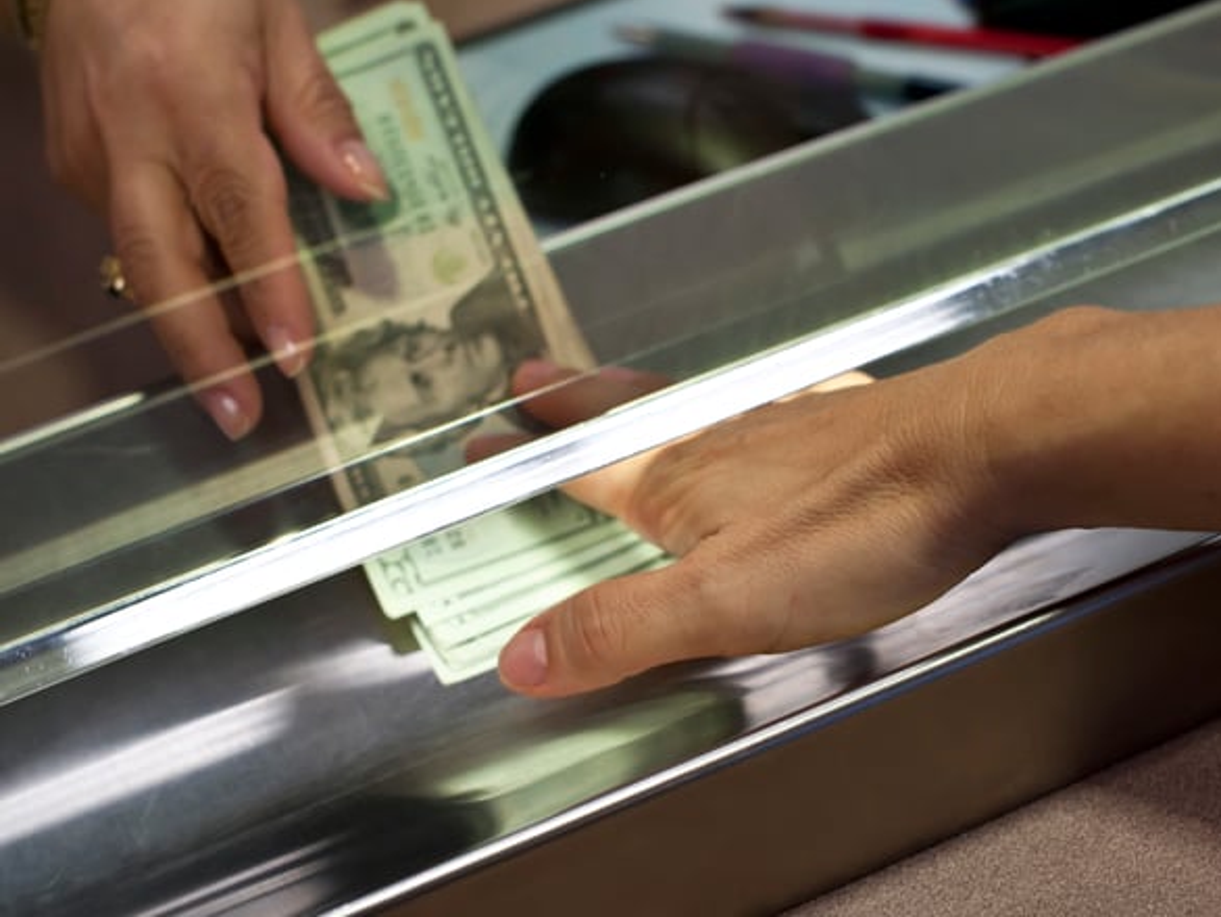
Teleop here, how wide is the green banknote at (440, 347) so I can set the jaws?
6.0 cm
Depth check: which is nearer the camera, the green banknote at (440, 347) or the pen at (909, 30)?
the green banknote
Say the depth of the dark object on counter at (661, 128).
58.8 cm
